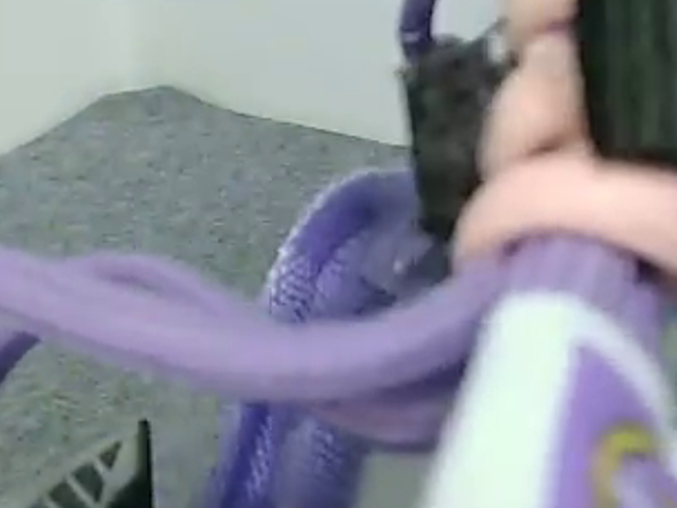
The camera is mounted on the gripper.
Q1. Do you think point 119,402 or point 239,27 is closer to the camera?
A1. point 119,402

Q2. From where this photo was taken, how far away is point 114,54 in cm? Roughly is fine.
A2. 82

Q3. Please tell me the depth of point 179,172 as seen from the camera. (in cm) Roughly is fine.
A3. 71

Q4. Which is nearer to the camera, would you say: point 3,451 or point 163,56?
A4. point 3,451

Q5. What's the depth to point 74,50 in cm? Roughly is fine.
A5. 78

Q6. What's the 3D distance point 3,451 to point 114,54 in cm? Roughly is fine.
A6. 47

